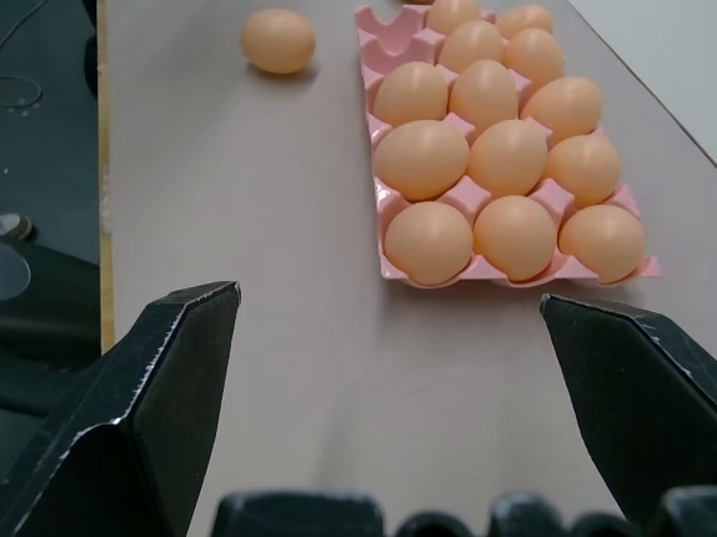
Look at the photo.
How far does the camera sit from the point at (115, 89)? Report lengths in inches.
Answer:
Approx. 12.6in
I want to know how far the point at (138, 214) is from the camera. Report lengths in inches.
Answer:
Approx. 10.4in
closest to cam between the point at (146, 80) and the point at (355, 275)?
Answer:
The point at (355, 275)
